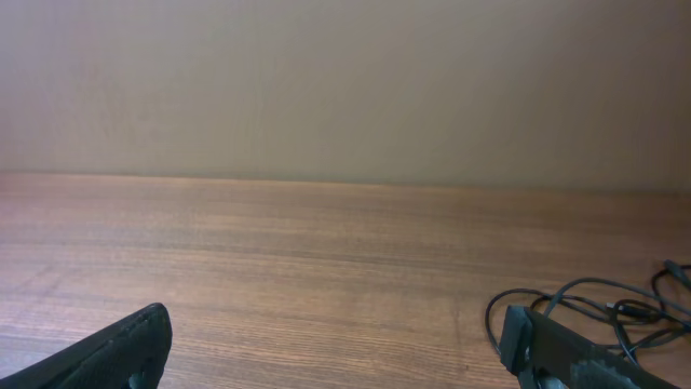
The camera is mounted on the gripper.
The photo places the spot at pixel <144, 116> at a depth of 641 mm.
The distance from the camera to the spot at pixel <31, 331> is 334 mm.
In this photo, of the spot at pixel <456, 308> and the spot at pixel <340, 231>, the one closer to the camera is the spot at pixel <456, 308>.
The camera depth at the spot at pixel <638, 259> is 420 mm.
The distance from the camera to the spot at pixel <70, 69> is 618 mm.
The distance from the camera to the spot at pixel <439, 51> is 540 mm.
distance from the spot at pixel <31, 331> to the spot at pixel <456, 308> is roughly 414 mm
